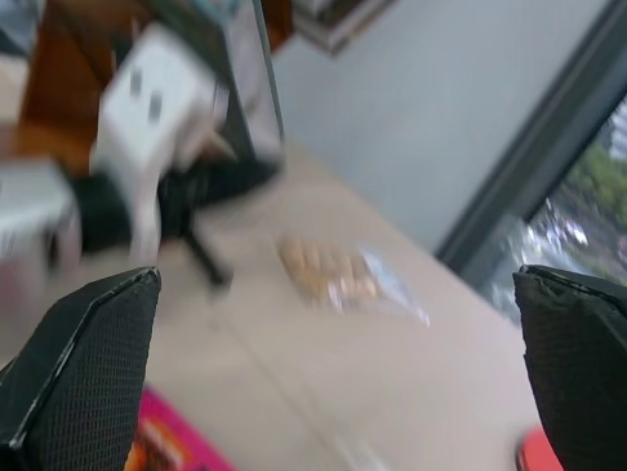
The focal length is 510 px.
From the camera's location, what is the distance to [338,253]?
0.502 m

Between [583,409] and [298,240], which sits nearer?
[583,409]

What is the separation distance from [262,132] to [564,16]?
69.0 centimetres

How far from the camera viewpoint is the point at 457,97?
0.848 meters

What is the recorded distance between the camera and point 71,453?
0.206 feet

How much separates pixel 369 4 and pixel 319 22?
0.164 ft

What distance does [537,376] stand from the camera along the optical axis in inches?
3.72

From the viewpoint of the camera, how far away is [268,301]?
41.3 cm

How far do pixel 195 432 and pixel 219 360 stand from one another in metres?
0.087

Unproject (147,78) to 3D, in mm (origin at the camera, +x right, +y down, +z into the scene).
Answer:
(-77, -73, 232)

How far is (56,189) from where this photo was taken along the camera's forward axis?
218mm

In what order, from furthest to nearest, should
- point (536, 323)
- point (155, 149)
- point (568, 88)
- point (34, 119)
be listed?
point (568, 88) > point (34, 119) > point (155, 149) > point (536, 323)

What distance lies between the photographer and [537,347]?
9.4cm

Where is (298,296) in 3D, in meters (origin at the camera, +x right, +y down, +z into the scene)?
(-0.013, 0.052, 0.438)

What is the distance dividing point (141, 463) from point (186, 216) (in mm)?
128

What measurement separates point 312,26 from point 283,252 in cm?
20.2

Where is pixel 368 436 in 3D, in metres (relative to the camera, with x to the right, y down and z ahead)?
(0.036, 0.134, 0.341)

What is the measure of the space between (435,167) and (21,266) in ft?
2.385

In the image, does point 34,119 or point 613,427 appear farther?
point 34,119

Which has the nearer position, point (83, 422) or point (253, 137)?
point (83, 422)

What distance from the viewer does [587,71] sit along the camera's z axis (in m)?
0.825

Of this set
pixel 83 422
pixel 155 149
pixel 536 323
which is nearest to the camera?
pixel 83 422

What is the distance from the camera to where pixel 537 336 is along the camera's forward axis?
0.094 m
